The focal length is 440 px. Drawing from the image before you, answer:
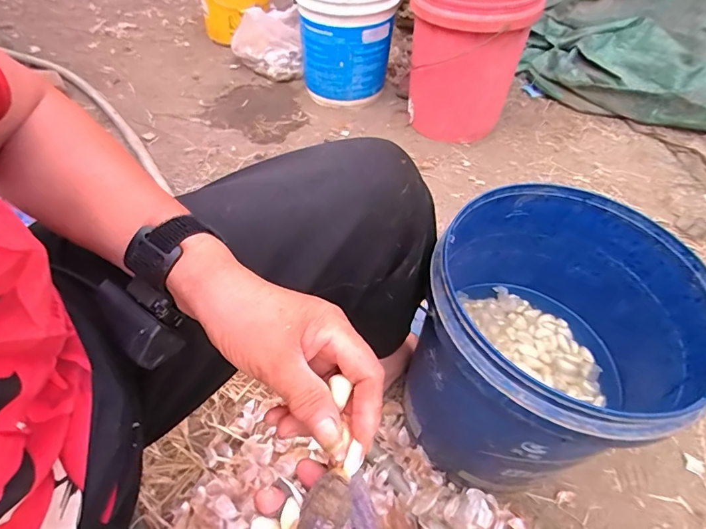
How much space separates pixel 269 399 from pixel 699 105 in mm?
1350

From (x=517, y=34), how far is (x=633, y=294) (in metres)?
0.693

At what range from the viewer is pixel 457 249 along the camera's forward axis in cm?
62.2

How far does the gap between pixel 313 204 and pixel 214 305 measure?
14.2 centimetres

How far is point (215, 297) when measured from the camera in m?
0.261

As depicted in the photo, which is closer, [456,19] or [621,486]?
[621,486]

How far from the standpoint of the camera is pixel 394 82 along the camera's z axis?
1.462 meters

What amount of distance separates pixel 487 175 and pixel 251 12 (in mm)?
896

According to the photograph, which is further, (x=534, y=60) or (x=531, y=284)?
(x=534, y=60)

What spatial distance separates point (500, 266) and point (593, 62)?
3.573 feet

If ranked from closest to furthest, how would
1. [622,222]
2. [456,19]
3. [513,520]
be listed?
[622,222]
[513,520]
[456,19]

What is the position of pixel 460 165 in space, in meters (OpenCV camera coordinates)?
(0.286, -0.266, 1.189)

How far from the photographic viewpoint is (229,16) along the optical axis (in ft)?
4.977

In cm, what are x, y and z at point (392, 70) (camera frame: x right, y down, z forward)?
(13.3, -66.0, 150.0)

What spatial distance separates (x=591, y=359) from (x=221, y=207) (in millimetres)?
575

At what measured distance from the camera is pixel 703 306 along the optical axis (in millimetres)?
501

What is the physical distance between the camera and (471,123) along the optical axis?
48.87 inches

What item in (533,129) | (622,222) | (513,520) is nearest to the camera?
(622,222)

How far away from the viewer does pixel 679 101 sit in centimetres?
124.5

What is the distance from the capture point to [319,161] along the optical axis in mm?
378

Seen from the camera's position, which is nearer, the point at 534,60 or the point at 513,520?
the point at 513,520

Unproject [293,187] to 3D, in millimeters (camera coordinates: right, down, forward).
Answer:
(-51, -65, 371)

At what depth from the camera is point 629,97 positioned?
4.175ft
